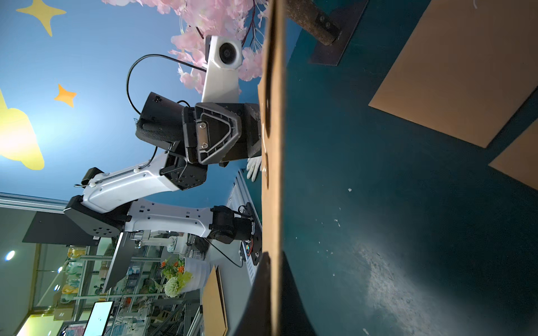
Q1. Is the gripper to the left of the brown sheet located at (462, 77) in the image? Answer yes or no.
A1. Yes.

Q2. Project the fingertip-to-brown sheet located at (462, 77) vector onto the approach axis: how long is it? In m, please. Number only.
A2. 0.199

